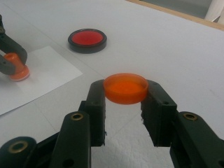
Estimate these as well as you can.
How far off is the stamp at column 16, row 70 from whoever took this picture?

192 mm

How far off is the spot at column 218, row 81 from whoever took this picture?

216 mm

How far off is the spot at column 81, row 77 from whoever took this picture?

212 mm

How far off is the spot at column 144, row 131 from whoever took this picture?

156 mm

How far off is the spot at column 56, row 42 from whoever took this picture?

281 mm

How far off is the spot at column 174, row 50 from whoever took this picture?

271 mm

